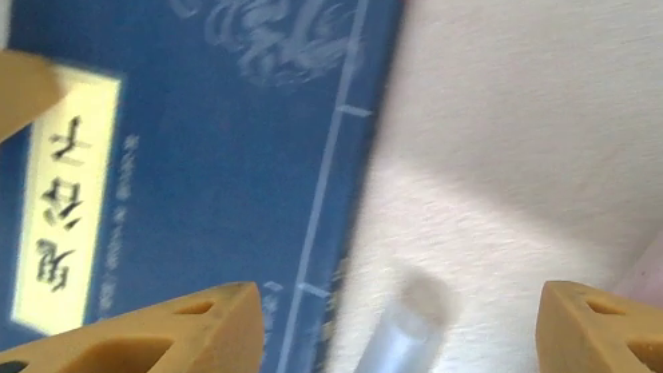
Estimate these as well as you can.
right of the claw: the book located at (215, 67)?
No
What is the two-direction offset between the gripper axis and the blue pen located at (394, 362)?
2 millimetres left / 43 millimetres down.
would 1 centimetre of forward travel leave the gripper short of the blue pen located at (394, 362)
Yes
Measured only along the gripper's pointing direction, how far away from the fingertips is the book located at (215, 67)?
77 millimetres.
